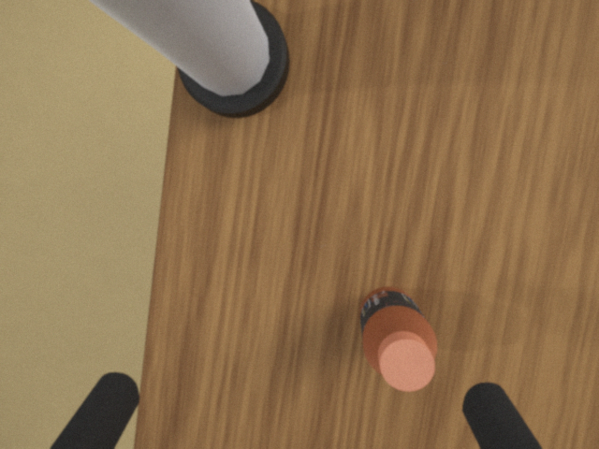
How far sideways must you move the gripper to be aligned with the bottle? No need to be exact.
5 cm right.
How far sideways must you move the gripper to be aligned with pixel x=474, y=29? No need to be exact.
13 cm right.
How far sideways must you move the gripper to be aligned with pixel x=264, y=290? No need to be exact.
3 cm left.
